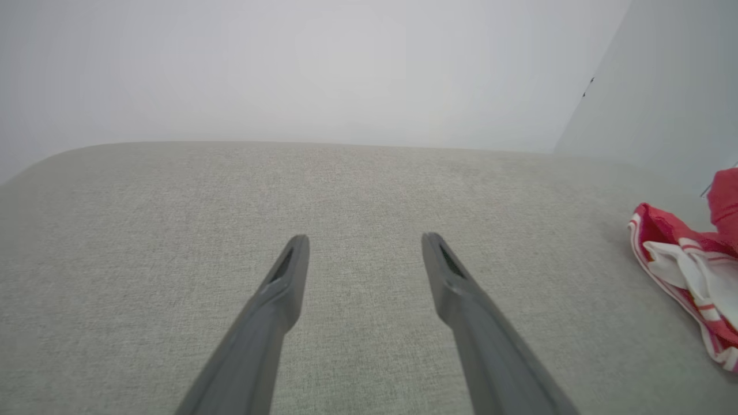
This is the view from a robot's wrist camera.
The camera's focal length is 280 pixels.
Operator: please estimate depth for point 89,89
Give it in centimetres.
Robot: 47.0 centimetres
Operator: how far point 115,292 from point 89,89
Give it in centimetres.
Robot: 47.9 centimetres
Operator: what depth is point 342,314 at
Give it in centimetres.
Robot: 20.2 centimetres
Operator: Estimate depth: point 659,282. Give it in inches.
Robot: 10.3 inches
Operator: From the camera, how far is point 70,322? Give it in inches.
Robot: 7.0 inches
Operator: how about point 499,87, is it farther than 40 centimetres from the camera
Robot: Yes
